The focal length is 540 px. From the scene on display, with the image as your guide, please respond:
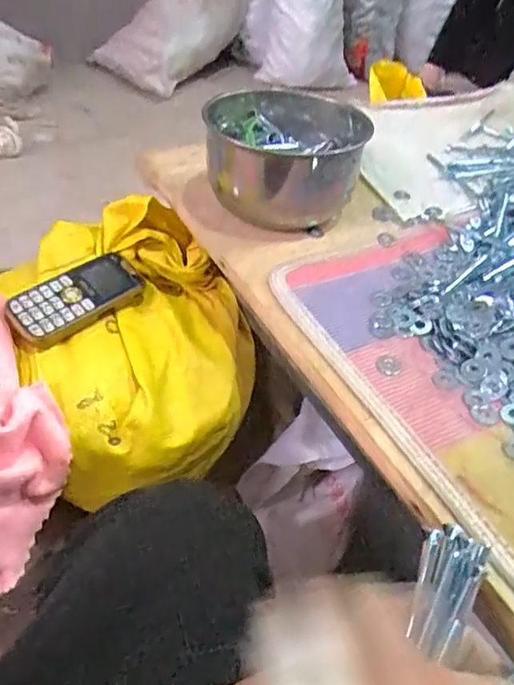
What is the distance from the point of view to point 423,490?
0.346 m

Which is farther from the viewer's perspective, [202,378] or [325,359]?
[202,378]

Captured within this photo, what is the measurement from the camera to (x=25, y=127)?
1.790 meters

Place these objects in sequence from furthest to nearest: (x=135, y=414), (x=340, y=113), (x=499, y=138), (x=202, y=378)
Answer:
(x=499, y=138)
(x=340, y=113)
(x=202, y=378)
(x=135, y=414)

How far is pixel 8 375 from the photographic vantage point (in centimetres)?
46.4

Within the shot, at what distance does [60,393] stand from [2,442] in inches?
2.61

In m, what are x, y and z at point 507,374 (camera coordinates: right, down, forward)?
(0.190, 0.025, 0.410)

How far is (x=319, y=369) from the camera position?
1.385 feet

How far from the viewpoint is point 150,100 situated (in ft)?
8.177

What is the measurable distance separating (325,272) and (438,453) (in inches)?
8.17

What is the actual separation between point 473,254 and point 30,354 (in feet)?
1.393

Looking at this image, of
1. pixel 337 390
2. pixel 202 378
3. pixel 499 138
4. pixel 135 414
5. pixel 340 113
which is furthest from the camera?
pixel 499 138

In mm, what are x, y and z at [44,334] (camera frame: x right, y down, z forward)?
(-191, -8, 486)

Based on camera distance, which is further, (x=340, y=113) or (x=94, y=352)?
(x=340, y=113)

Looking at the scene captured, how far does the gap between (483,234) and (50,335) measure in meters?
0.431

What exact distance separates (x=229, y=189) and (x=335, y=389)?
0.973 feet

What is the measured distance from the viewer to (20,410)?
0.446 metres

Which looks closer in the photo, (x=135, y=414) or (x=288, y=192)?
(x=135, y=414)

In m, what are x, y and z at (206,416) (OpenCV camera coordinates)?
(-0.046, 0.068, 0.498)

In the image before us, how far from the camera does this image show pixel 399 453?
36.5 centimetres

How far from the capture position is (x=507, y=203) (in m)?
0.581

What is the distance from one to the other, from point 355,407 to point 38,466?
10.43 inches

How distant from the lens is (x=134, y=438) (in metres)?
0.466
